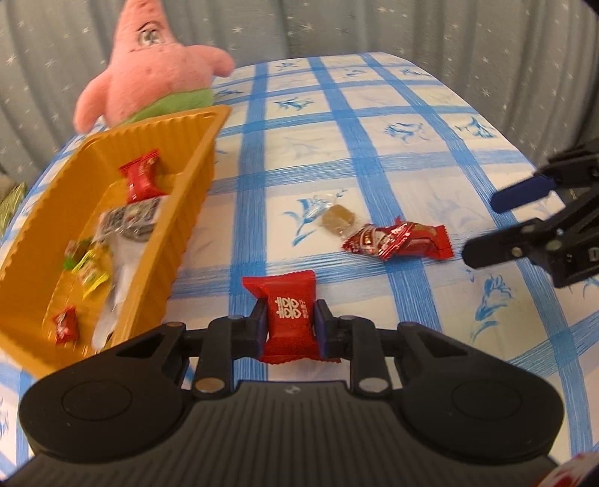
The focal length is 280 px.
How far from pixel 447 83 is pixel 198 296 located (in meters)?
0.869

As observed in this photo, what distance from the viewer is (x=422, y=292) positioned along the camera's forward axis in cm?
17.6

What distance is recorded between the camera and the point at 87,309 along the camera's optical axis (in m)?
0.197

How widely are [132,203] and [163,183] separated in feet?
0.153

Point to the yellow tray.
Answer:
[194, 194]

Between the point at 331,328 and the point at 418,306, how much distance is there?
9.7cm

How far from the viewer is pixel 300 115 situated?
0.344 metres

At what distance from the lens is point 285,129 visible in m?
0.325

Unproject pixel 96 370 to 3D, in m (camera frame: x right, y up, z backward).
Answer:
(-0.052, -0.035, -0.054)

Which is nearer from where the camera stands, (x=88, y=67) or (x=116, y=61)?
(x=116, y=61)

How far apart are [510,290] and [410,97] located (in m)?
0.316

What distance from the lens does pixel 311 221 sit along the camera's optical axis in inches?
9.08

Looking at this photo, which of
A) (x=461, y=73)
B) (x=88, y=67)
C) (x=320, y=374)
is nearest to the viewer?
(x=320, y=374)

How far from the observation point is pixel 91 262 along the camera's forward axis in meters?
0.213

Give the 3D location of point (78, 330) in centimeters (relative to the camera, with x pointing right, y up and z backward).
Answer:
(-18.6, -8.1, -18.0)

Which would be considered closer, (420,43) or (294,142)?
(294,142)

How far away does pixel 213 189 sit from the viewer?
0.889 feet

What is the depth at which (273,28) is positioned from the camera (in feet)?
1.581
